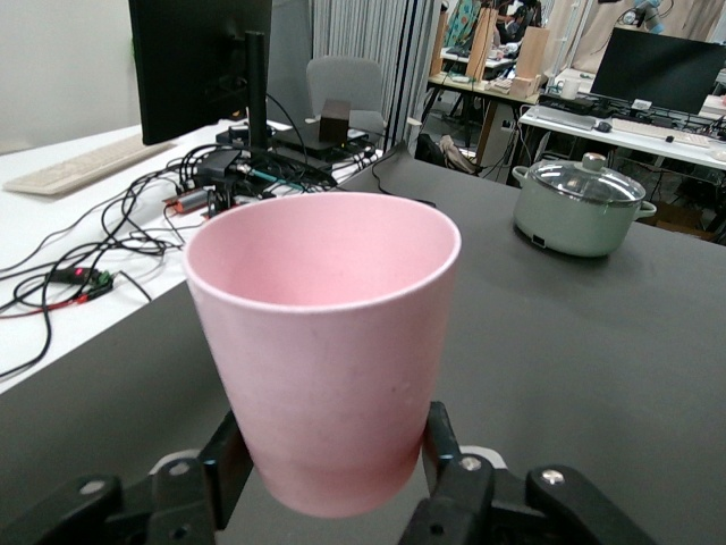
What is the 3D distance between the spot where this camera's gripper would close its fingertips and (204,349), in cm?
48.0

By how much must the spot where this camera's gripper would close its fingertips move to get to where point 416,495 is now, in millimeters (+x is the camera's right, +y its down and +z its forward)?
(63, 166, 294)

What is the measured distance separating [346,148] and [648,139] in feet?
5.230

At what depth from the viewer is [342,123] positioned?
1211 millimetres

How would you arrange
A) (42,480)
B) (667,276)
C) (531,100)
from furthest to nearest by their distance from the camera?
(531,100), (667,276), (42,480)

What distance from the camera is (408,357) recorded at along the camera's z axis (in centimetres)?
9.9

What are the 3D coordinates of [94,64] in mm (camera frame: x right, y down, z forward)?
(-1342, -1052, 2149)

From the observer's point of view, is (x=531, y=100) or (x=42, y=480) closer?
(x=42, y=480)

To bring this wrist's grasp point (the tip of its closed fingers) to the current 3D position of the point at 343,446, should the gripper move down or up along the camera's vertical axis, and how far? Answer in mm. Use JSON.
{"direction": "up", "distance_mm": 20}

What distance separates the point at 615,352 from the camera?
693 mm

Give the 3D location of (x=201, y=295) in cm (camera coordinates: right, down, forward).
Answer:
(-3.5, 0.4, 9.3)

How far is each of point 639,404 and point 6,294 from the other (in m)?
0.924

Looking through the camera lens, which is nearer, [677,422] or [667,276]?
[677,422]

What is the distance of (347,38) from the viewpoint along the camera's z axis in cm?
232.4

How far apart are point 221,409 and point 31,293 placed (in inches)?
14.93

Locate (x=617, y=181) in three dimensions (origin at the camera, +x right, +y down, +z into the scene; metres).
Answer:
(0.526, -0.202, 0.915)

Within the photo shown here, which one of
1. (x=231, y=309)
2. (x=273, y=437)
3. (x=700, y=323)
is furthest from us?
(x=700, y=323)

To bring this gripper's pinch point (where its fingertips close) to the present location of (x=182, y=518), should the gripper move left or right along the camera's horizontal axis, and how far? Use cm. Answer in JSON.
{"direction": "left", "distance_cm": 2.7}

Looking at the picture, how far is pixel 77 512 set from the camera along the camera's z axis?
96 mm

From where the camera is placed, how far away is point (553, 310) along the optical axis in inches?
30.24

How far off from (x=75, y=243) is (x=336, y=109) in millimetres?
788

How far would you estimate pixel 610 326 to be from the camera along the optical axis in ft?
2.462

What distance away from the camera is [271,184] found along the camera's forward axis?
100.0cm

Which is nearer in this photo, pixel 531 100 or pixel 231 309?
pixel 231 309

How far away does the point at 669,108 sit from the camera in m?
2.172

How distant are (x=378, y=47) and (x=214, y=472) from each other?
2.488m

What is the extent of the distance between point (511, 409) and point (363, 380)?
0.533m
